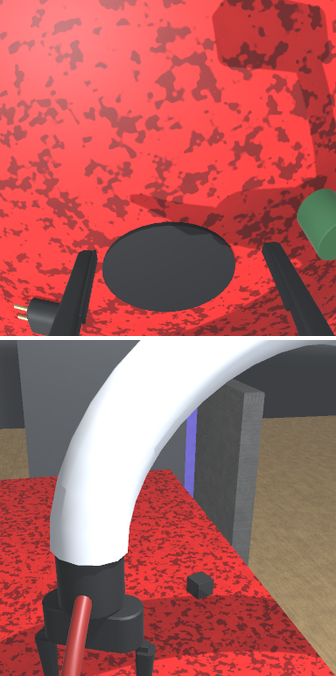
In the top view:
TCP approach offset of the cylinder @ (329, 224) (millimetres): 24
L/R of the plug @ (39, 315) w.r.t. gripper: left
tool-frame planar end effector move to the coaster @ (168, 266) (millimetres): left by 2, then down by 66
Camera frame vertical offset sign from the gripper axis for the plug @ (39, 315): down
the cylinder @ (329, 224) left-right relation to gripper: right
